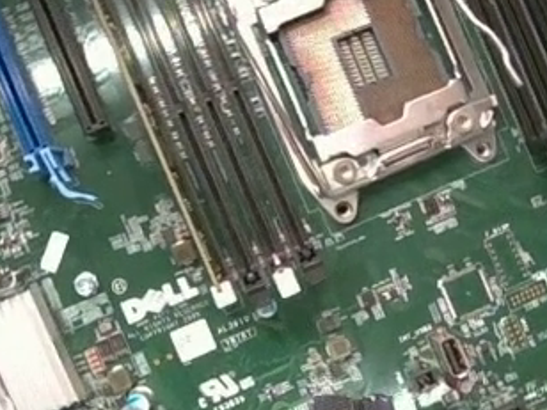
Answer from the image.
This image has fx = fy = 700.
Checking: how far is the spot at pixel 134,160 from the spot at pixel 388,39, in mm? -> 100
Check: the spot at pixel 134,160 nearer than 300 millimetres to camera? -> yes
Tell me how far it is between the spot at pixel 240,261 and the spot at pixel 311,377. (in mm) -> 49
From where this photo was taken, how far away is the spot at pixel 457,394, in mm? -> 248
How far back from the lens is the spot at pixel 261,355, in mm? -> 247
